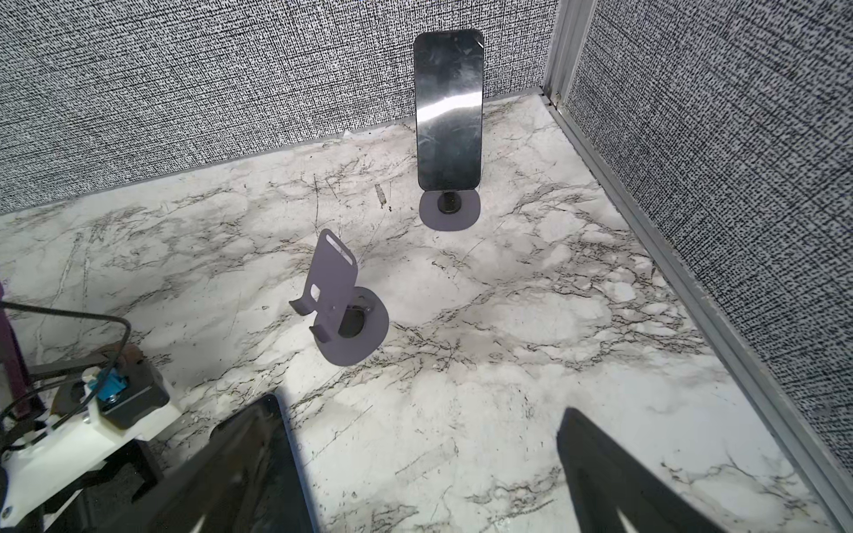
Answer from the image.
in camera coordinates (x right, y down, z forward), what is the position of the upright phone? use m. (0.036, -0.149, 0.322)
